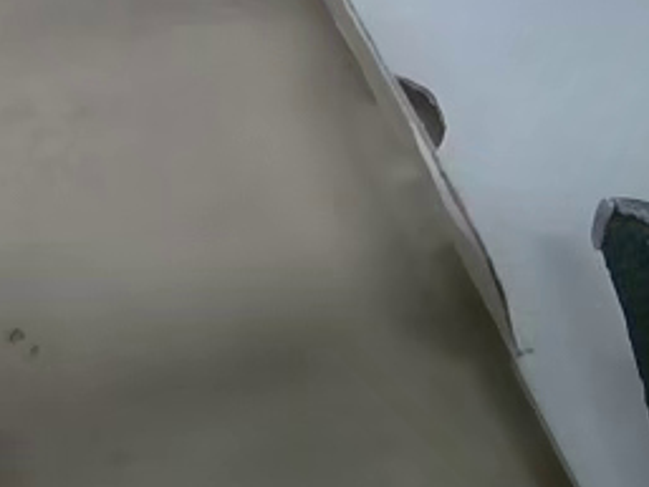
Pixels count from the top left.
Guess how far the spot at (13, 445) is from the lens. Reply in plain English.
Answer:
0.111 meters from the camera.
Is the gap between the camera and the spot at (445, 21) smaller than 0.07 meters? (Y/N)
Answer:
N
what is distance of the spot at (478, 344) to the camera
Reply in plain English.
Answer:
I'd say 0.124 meters.
what is distance of the spot at (329, 288) to the camera
Reply in plain English.
Answer:
Estimated at 0.127 meters.
Tell me the distance between the spot at (445, 21) and the spot at (521, 450). Reply in plain English.
Answer:
approx 0.067 meters
does the camera sit more than 0.073 meters from the spot at (238, 412)
(Y/N)
Answer:
Y
Depth reading at the spot at (481, 473)? Reply in plain English.
Answer:
Depth: 0.116 meters.
Judging from the image, how far is the spot at (238, 412) from the spot at (478, 344)? Reply in plain English.
Answer:
Roughly 0.030 meters in a straight line.
